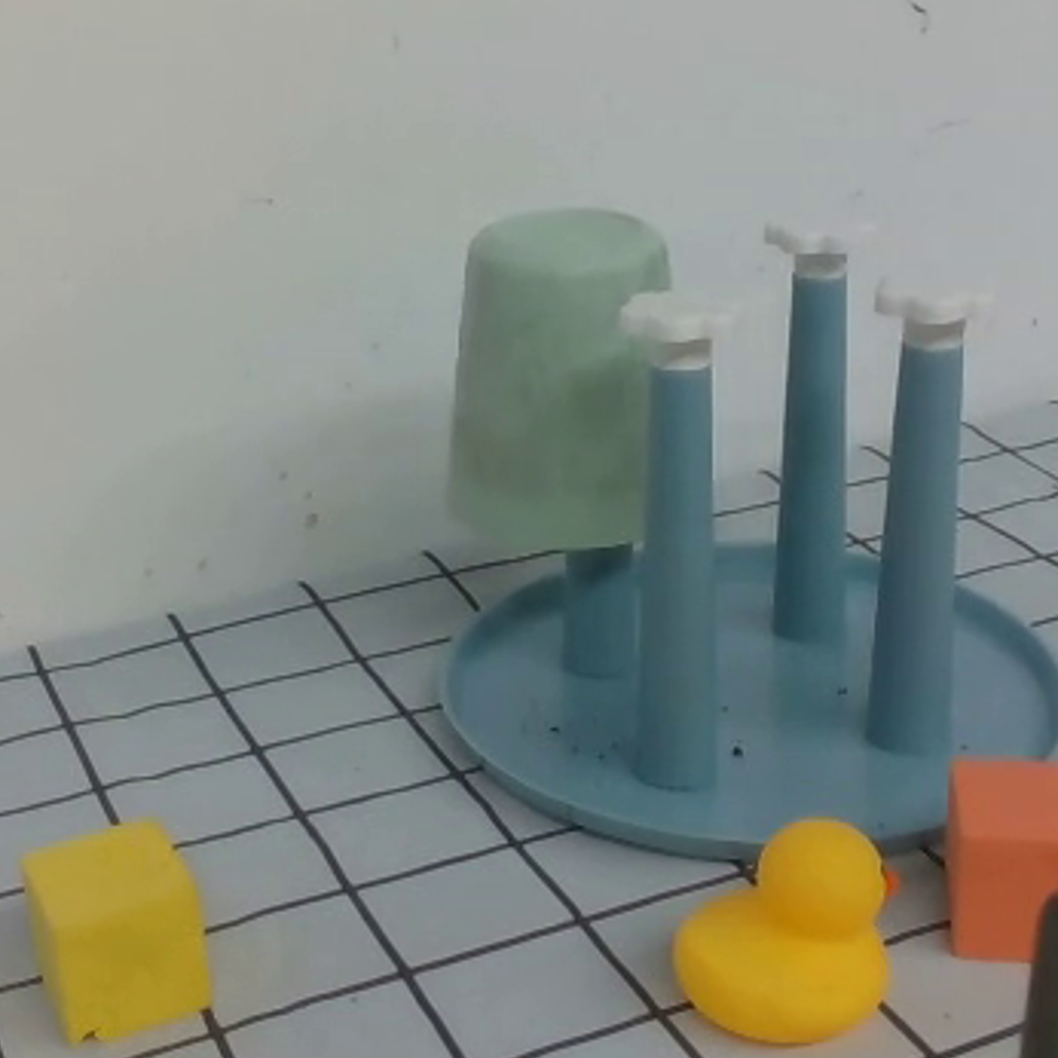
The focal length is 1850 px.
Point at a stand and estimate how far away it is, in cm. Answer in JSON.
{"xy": [1010, 689], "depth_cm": 56.8}
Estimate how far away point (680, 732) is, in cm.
51.6
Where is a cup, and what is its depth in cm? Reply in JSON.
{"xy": [551, 408], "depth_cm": 53.9}
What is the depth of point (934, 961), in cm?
45.2
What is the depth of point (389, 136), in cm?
61.1
